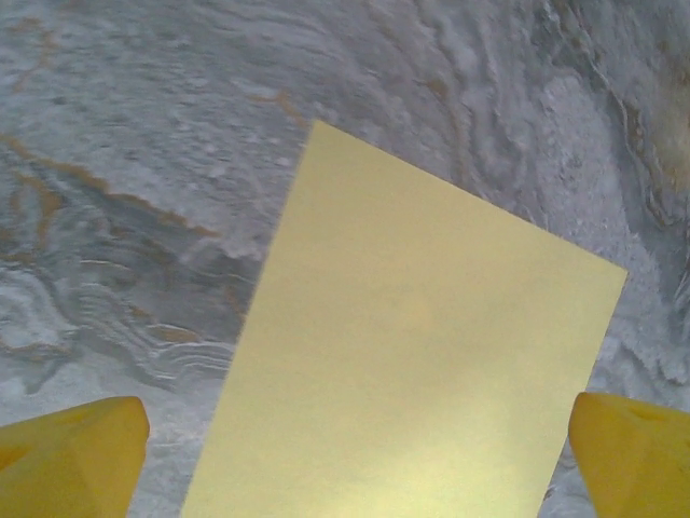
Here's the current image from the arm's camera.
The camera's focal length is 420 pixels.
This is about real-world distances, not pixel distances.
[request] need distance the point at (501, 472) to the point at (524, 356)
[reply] 6.3 centimeters.
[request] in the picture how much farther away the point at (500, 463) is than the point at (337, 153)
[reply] 6.5 centimeters.
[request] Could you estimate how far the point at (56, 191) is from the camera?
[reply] 12.0 centimeters.
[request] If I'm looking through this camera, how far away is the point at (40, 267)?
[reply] 12.2 centimeters.
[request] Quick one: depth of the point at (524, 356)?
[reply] 21.1 centimeters.
